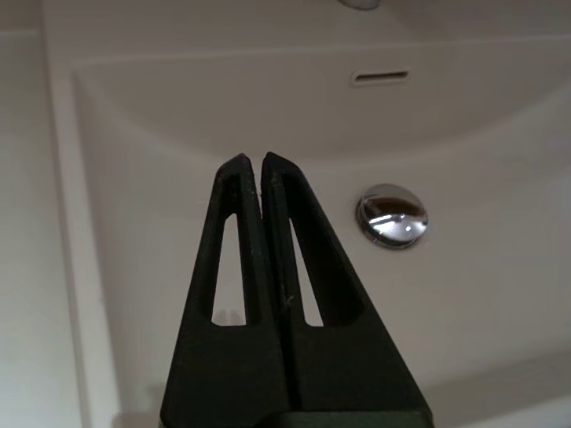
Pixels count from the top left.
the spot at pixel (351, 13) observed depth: 0.51 m
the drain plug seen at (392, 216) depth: 0.51 m
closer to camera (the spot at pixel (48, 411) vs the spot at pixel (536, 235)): the spot at pixel (48, 411)
